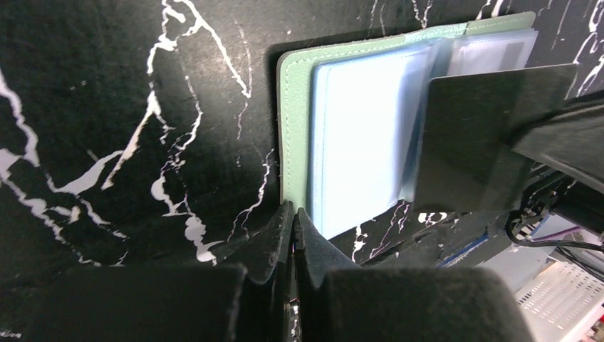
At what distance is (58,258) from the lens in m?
0.106

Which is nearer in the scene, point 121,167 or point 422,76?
point 121,167

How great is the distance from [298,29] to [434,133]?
3.35 inches

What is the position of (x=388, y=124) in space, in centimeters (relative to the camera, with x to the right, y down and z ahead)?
(4.5, -2.4, 15.0)

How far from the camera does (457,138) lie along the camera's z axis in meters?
0.149

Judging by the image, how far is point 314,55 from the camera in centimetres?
11.4

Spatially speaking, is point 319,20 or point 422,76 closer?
point 319,20

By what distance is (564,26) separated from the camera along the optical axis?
20.1 centimetres

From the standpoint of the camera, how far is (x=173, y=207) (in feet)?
0.394

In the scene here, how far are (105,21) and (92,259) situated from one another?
3.27 inches

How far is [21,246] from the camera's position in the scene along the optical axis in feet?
0.322

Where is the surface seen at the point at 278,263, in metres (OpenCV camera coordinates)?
(-0.005, 0.024, 0.081)

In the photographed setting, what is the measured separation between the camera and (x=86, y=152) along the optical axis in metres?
0.094

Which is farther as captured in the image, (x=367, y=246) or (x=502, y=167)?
(x=367, y=246)

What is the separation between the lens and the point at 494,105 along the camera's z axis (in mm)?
135

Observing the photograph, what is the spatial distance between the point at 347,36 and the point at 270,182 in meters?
0.069

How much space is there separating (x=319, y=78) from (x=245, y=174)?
49mm

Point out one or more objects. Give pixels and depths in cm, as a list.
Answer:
- dark credit card [484, 136]: 14.4 cm
